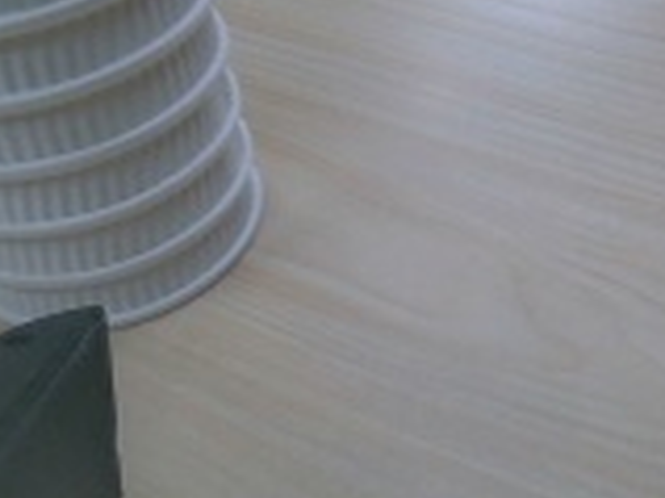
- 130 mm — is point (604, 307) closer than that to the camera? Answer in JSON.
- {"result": false}
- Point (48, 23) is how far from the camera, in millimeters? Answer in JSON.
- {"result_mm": 165}
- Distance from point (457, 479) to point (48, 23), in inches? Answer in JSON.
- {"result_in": 4.4}
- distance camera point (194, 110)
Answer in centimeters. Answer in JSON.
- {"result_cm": 19.7}
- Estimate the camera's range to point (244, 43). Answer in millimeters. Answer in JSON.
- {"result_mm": 307}
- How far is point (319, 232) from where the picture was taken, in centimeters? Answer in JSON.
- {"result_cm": 23.1}
